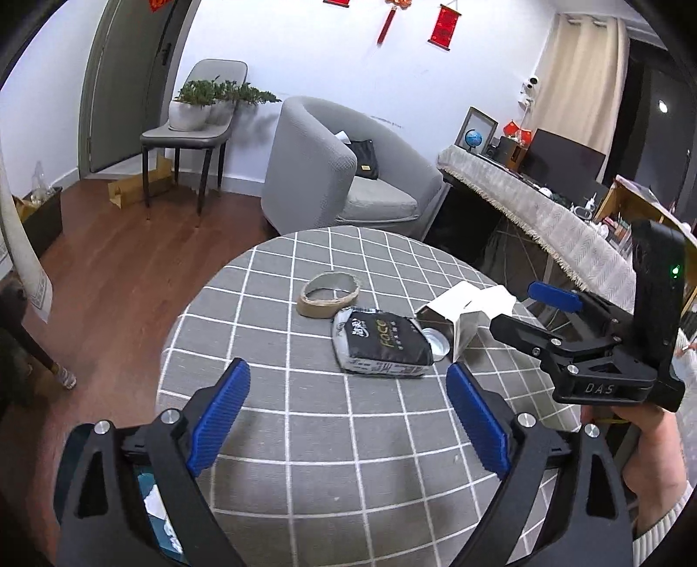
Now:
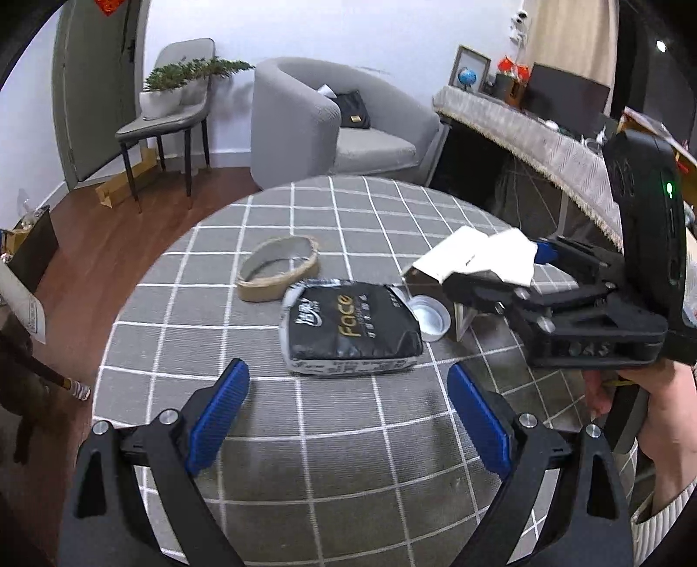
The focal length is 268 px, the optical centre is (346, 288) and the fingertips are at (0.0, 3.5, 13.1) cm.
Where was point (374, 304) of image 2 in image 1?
[400, 329]
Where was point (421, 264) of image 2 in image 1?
[432, 305]
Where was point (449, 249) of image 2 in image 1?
[452, 297]
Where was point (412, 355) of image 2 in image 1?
[426, 364]
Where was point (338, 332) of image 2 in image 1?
[380, 343]
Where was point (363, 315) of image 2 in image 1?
[393, 335]
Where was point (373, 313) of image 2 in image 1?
[400, 334]
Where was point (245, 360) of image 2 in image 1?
[305, 358]
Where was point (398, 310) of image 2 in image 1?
[416, 334]
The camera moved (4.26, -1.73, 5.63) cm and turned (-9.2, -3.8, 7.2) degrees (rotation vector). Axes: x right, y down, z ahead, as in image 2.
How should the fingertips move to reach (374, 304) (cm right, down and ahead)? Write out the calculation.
Match in image 1: (400, 329)
Lens distortion: small
With the camera's turn undone = (400, 329) rotated by (9.2, 3.8, -7.2) degrees = (420, 278)
Shift in x = 420 - 374 = 46 px
Pixels from centre = 420 - 346 = 74 px
Depth = (focal length * move right - pixels from centre * move ahead) / shift = (268 * 4.26 - 74 * 5.63) / 46 = (1141.68 - 416.62) / 46 = 725.06 / 46 = 15.8 cm
Right of the camera = (x - centre x) * depth / focal length = (374 - 346) * 15.8 / 268 = 1.7 cm
Down from the camera = (y - centre y) * depth / focal length = (304 - 288) * 15.8 / 268 = 0.9 cm
Offset = (right, down, depth) - fingertips = (1.7, 0.9, 15.8) - (0.0, 3.5, 13.1) = (1.7, -2.6, 2.7) cm
Between the fingers? no
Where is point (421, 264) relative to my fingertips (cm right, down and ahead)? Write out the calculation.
Match in image 1: (432, 305)
Lens distortion: too large to triangulate
Estimated depth ≈ 16.5 cm
Right of the camera ≈ 4.8 cm
Down from the camera ≈ -1.5 cm
Offset = (right, down, depth) - fingertips = (4.8, -1.5, 16.5) - (0.0, 3.5, 13.1) = (4.8, -5.0, 3.4) cm
Between the fingers? no
